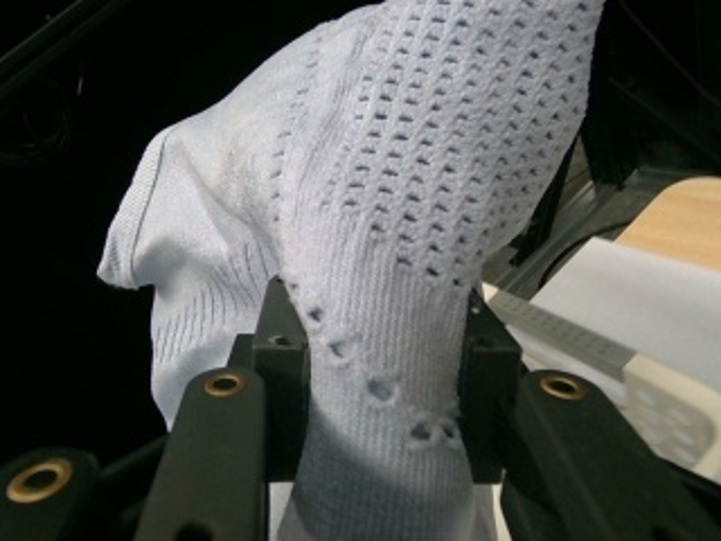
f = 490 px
Relative to the camera, the cloth at <379, 280> sits at a depth of 82 mm.
The spot at <695, 82> sits 1132 mm from the camera.
Relative to the camera, the spot at <298, 361> sits at a depth of 78 mm.
Seen from the camera, the spot at <715, 427> lies at a depth of 195 mm.
Relative to the camera, the spot at <287, 183> sits at a depth of 89 mm.
The distance from the camera to the spot at <1, 149> is 690 mm.
Relative to the camera, the spot at <674, 348> sits at a depth of 299 mm.
